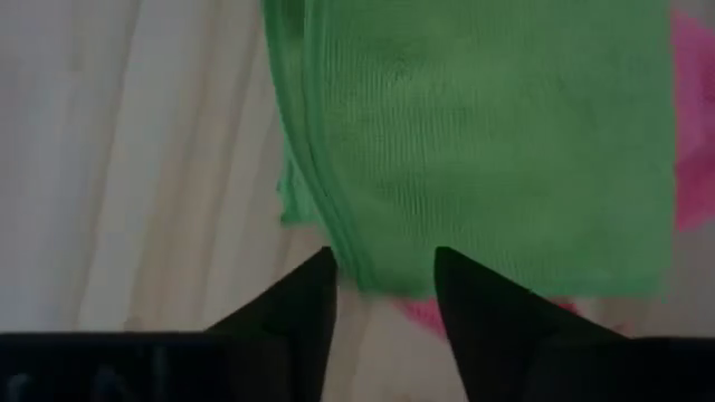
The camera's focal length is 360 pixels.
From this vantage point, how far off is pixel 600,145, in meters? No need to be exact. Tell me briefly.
In this image, the depth of pixel 600,145 is roughly 0.16 m.
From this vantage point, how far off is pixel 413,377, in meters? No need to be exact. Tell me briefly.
In this image, the depth of pixel 413,377 is roughly 0.18 m.
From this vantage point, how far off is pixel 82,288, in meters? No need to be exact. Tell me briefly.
In this image, the depth of pixel 82,288 is roughly 0.17 m.
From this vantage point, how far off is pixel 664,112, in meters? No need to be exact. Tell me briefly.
In this image, the depth of pixel 664,112 is roughly 0.16 m.
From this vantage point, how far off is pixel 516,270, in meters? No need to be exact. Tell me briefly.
In this image, the depth of pixel 516,270 is roughly 0.17 m.
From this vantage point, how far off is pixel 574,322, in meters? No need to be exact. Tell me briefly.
In this image, the depth of pixel 574,322 is roughly 0.06 m.
